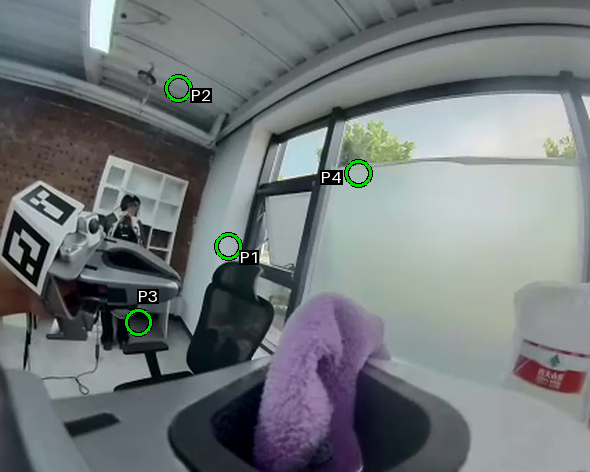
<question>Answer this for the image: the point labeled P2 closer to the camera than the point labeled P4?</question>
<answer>no</answer>
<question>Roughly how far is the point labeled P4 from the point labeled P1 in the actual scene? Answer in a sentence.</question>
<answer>The distance of the point labeled P4 from the point labeled P1 is about 1.48 meters.</answer>
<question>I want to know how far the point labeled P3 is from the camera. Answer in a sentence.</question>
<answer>The point labeled P3 sits 2.30 meters from the camera.</answer>
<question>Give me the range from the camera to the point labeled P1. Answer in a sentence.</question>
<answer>The point labeled P1 appears at a camera distance of 2.19 meters.</answer>
